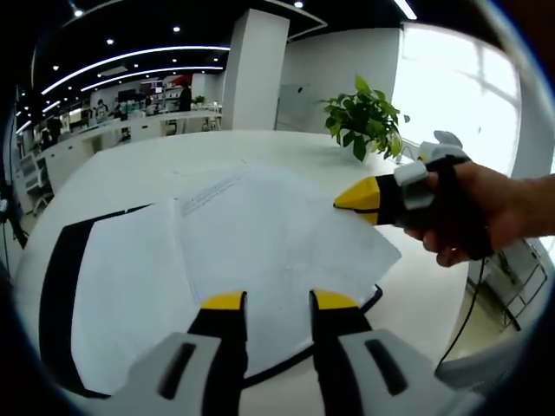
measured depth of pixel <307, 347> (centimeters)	13.1
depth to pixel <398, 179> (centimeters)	13.5
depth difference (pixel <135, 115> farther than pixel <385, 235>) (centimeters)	175.0
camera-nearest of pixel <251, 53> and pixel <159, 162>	pixel <159, 162>
